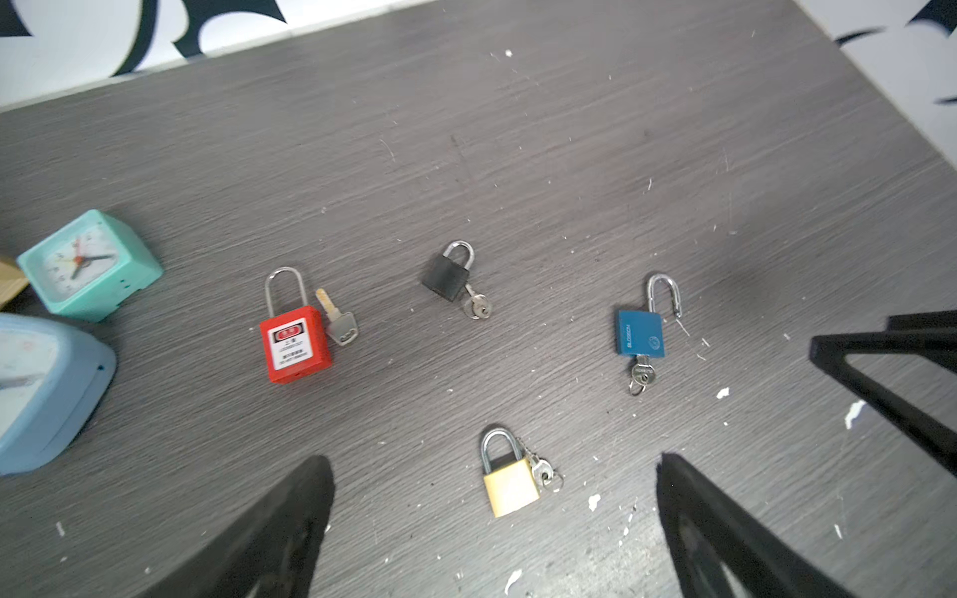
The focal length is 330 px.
**Question:** How far must I push the gripper forward so the fingertips line up with the key located at (641, 370)? Answer in mm. No need to be exact. Number only.
**Answer:** 154

**Question:** gripper has to go right for the key located at (641, 370)? Write 1 for yes and 0 for no.
**Answer:** 1

